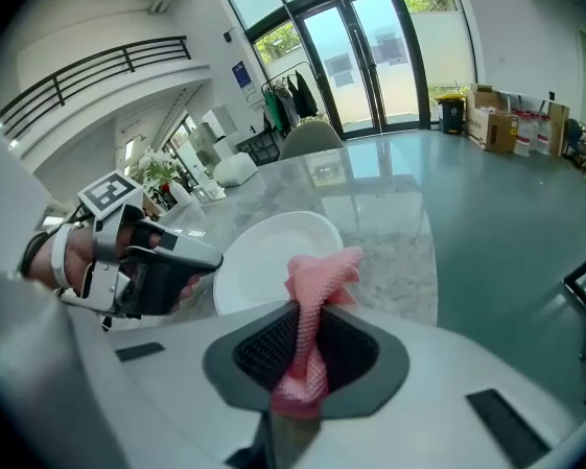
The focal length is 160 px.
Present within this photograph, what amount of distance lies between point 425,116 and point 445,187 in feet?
5.97

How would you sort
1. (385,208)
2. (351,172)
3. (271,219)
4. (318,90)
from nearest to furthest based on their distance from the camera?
(385,208) → (271,219) → (351,172) → (318,90)

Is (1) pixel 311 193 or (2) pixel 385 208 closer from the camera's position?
(2) pixel 385 208

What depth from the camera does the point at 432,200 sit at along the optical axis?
94.3 centimetres

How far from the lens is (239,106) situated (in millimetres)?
2489

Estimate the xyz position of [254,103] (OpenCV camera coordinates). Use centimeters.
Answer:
(-79.2, -241.9, 236.7)

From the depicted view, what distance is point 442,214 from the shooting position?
2.718 ft

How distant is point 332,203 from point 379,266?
0.12 meters

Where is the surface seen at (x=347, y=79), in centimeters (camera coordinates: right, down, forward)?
(81.5, -250.3, 175.0)

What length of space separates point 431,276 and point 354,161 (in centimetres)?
25.9

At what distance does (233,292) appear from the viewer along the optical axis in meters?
0.18

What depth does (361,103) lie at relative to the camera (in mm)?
1962

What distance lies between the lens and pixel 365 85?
5.574 feet

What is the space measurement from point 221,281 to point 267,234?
0.277ft

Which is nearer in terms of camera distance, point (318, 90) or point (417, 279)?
point (417, 279)

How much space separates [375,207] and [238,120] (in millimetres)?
3701

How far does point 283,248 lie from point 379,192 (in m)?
0.15

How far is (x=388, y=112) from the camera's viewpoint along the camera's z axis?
1872mm

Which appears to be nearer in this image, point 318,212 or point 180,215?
point 318,212

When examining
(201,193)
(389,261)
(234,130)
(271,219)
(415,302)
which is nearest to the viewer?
(415,302)

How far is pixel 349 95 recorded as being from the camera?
6.358 feet

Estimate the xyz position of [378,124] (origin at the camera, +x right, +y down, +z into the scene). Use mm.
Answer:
(1457, -1907, 2095)

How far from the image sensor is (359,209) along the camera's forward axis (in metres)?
0.19
